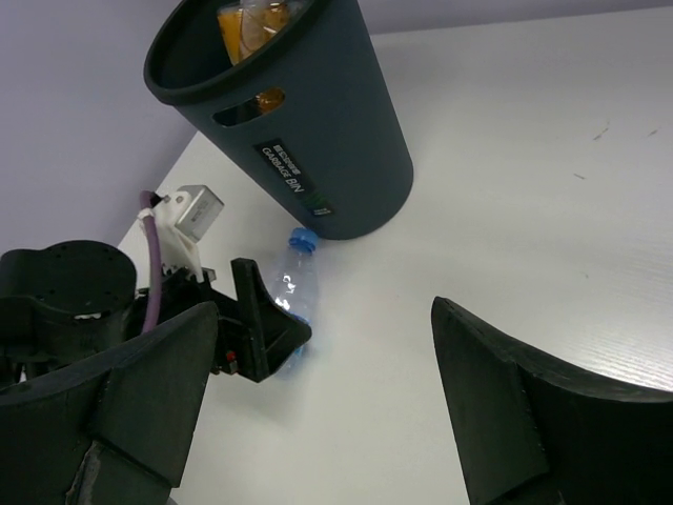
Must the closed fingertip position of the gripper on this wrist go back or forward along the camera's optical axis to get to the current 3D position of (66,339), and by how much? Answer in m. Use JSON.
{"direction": "forward", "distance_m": 0.088}

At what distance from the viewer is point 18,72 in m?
0.574

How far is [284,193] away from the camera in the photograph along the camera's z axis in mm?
411

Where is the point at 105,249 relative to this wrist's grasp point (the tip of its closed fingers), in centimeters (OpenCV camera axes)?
(-14.0, -2.3, 10.9)

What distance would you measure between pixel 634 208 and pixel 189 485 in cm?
50.5

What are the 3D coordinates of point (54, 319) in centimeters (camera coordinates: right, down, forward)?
(-15.7, 3.5, 22.7)

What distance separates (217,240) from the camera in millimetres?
594

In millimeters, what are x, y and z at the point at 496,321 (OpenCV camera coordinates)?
(142, 59, 371)

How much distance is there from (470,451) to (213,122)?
0.988 feet

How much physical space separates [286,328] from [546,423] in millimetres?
316

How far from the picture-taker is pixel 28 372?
256 mm

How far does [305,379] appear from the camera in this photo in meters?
0.424

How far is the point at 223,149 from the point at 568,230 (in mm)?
326

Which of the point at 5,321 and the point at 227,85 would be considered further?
the point at 227,85

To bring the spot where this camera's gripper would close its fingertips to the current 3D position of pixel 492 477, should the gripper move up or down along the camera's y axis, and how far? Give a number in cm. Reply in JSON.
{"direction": "down", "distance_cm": 3.1}

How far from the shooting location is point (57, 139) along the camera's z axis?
629 mm

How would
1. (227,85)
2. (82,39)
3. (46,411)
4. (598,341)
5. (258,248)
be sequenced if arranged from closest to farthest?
(46,411), (227,85), (598,341), (258,248), (82,39)

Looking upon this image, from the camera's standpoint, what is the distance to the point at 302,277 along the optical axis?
1.614ft

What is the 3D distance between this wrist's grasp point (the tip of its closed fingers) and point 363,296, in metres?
0.296

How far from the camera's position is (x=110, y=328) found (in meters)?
0.245

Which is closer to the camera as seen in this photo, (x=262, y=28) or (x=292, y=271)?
(x=262, y=28)

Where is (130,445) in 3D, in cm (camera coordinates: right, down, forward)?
(-4.4, 4.0, 8.7)

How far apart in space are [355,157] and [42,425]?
350mm

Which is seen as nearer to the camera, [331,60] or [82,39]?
[331,60]

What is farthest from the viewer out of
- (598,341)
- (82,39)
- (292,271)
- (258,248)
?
(82,39)

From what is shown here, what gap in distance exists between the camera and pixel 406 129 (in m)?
0.539

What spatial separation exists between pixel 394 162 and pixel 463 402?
0.352 m
